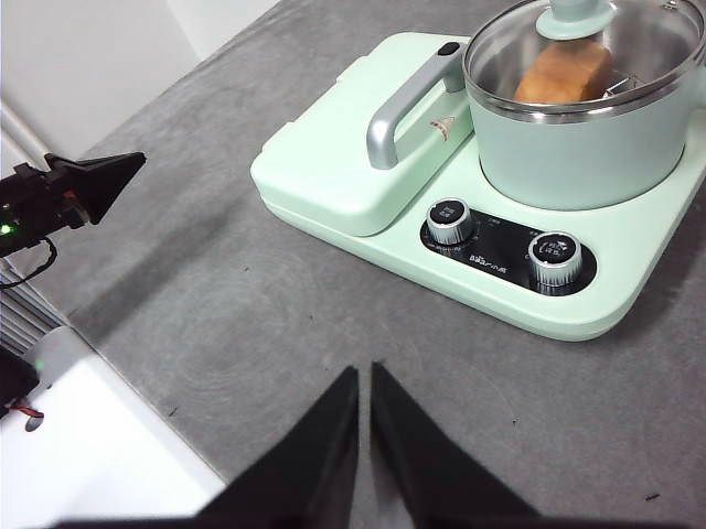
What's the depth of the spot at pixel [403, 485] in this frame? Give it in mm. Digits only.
79
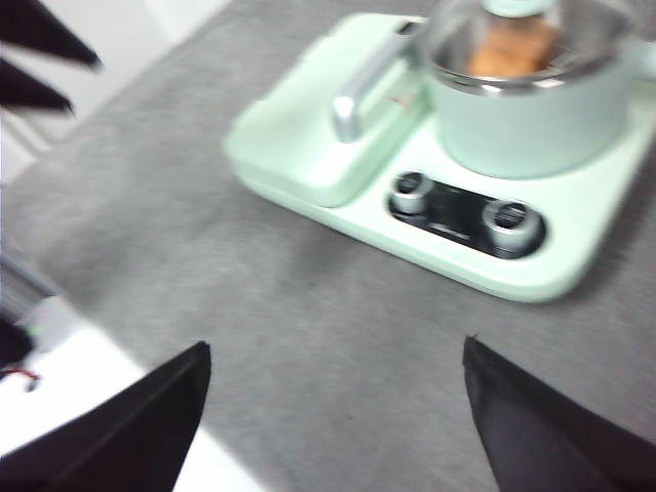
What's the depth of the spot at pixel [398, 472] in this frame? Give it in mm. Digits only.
320
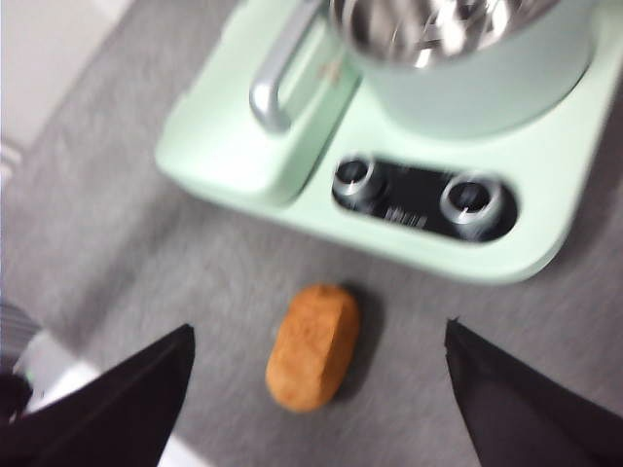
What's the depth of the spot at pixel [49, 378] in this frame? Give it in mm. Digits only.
481
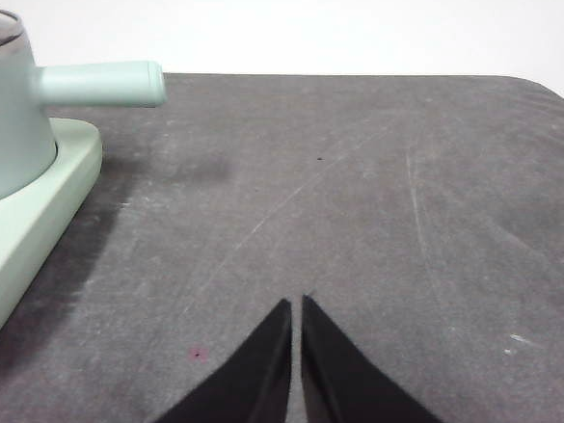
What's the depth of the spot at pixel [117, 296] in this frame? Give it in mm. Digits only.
289
